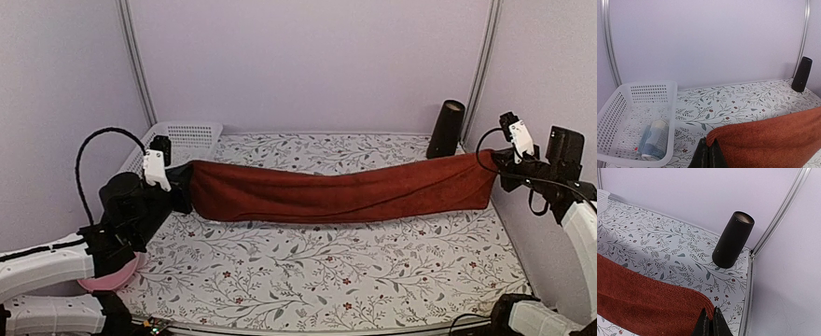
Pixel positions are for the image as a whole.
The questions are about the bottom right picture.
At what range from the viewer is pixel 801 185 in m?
0.313

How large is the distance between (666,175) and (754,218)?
1.523 feet

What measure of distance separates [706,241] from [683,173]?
1.107 feet

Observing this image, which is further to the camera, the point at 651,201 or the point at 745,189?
the point at 651,201

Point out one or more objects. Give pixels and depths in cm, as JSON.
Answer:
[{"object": "matte black tapered tube", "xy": [733, 239], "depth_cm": 36.7}]

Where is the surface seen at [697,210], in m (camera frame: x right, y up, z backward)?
(-0.058, 0.198, -0.556)

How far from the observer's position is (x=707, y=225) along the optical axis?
23.56 inches

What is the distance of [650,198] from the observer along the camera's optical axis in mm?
567

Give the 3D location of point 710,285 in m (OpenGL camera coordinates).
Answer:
(0.004, -0.118, -0.399)

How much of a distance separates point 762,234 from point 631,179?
31.27 inches

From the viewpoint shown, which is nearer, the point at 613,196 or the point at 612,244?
the point at 612,244

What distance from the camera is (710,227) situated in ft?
1.968

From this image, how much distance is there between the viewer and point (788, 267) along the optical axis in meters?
0.304

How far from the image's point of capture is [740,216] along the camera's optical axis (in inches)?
13.33

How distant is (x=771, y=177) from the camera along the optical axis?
1.187 ft

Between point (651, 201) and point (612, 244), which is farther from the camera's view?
point (651, 201)

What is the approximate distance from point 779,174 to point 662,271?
1.875 ft

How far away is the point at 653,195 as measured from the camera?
55.2 cm
